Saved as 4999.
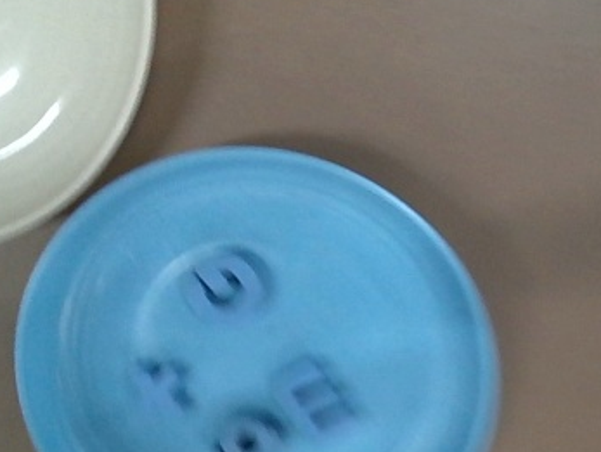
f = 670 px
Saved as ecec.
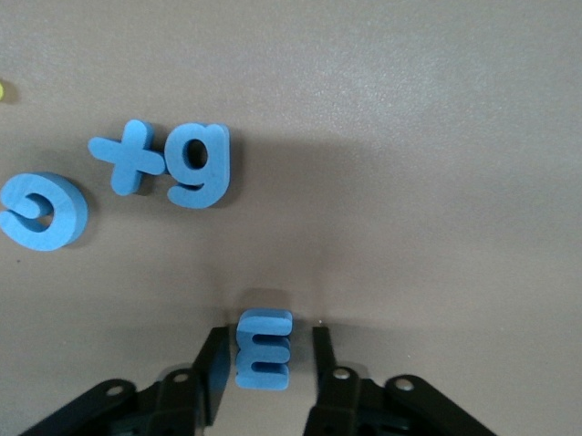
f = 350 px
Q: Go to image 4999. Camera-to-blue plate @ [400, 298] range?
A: Roughly 28.6 cm.
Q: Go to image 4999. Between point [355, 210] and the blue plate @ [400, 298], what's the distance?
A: Roughly 4.4 cm.
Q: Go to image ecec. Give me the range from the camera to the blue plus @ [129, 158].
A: Roughly 13.5 cm.
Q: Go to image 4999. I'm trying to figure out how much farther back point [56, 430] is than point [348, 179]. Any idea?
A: Roughly 4.1 cm.
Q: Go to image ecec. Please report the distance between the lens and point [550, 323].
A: Roughly 15.4 cm.
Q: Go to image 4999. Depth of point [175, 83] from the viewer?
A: Roughly 28.3 cm.
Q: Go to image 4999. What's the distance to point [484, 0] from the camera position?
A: Roughly 26.3 cm.
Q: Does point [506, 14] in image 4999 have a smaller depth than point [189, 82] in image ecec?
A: No.
